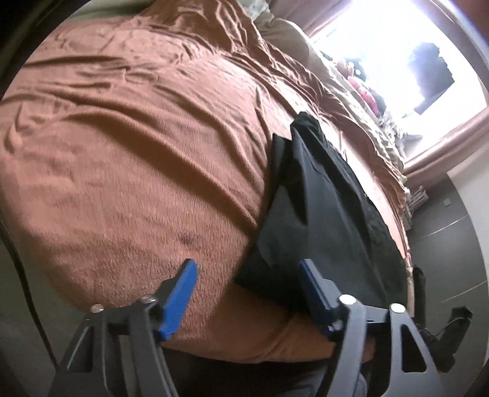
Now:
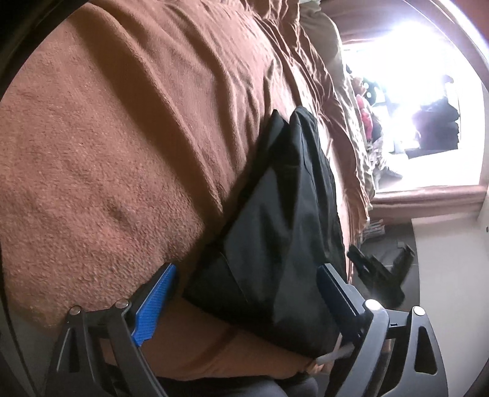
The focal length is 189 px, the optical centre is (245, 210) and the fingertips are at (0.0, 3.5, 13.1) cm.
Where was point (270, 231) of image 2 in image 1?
[290, 230]
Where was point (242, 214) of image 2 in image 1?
[266, 223]
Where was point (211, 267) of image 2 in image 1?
[248, 260]
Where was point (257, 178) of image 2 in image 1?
[273, 195]
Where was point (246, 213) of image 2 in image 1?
[268, 222]
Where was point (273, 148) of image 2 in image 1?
[281, 167]
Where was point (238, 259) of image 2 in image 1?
[267, 253]
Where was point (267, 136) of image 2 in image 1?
[273, 158]
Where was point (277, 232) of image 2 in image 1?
[295, 229]
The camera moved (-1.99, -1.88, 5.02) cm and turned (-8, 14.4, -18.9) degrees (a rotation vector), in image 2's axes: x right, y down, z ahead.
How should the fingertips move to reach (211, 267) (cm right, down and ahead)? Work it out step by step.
Match in image 1: (248, 260)
Lens distortion: small
Corrected for the turn = (248, 260) rotated by (8, -14.4, 18.9) degrees = (189, 225)
Shift in y = 225 − 267 = -42 px
Pixels from centre = 225 − 210 = 15 px
Depth = (focal length × move down − pixels from centre × move ahead) ÷ shift = (189 × (-1.88) − 15 × 5.02) ÷ (-42) = (-355.32 − 75.3) ÷ (-42) = -430.62 ÷ (-42) = 10.3 cm
Right of the camera = (x − centre x) × depth ÷ focal length = (211 − 245) × 10.3 ÷ 189 = -1.9 cm
Down from the camera = (y − centre y) × depth ÷ focal length = (267 − 210) × 10.3 ÷ 189 = 3.1 cm
From the fingertips = (right, down, depth) − fingertips = (-1.9, 3.1, 10.3) − (0.0, 3.5, 13.1) = (-1.9, -0.4, -2.8) cm
Between the fingers? maybe
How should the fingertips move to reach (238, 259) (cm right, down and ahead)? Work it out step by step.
Match in image 1: (267, 253)
Lens distortion: small
Corrected for the turn = (267, 253) rotated by (8, -14.4, 18.9) degrees = (209, 224)
Shift in y = 224 − 259 = -35 px
Pixels from centre = 224 − 210 = 14 px
Depth = (focal length × move down − pixels from centre × move ahead) ÷ shift = (189 × (-1.88) − 14 × 5.02) ÷ (-35) = (-355.32 − 70.28) ÷ (-35) = -425.6 ÷ (-35) = 12.2 cm
Right of the camera = (x − centre x) × depth ÷ focal length = (238 − 245) × 12.2 ÷ 189 = -0.5 cm
Down from the camera = (y − centre y) × depth ÷ focal length = (259 − 210) × 12.2 ÷ 189 = 3.2 cm
From the fingertips = (right, down, depth) − fingertips = (-0.5, 3.2, 12.2) − (0.0, 3.5, 13.1) = (-0.5, -0.3, -0.9) cm
Between the fingers? yes
